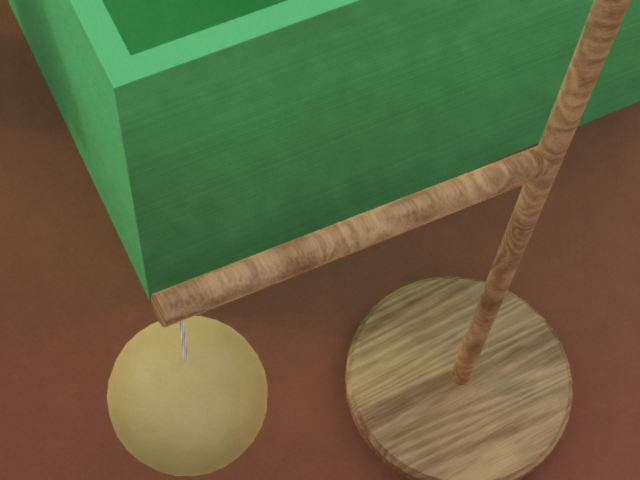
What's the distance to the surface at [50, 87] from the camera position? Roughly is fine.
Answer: Around 79 cm.
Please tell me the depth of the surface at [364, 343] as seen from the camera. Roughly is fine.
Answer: Around 71 cm.
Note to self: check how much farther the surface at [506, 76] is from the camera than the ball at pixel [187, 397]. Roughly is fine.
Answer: Around 23 cm.
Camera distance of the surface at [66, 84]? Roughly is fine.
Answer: Around 70 cm.
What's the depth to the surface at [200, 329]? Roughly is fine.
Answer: Around 49 cm.
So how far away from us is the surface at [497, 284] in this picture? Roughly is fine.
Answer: Around 58 cm.
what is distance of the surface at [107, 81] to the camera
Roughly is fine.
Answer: Around 54 cm.
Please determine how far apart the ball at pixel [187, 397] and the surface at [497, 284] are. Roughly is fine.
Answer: Around 18 cm.
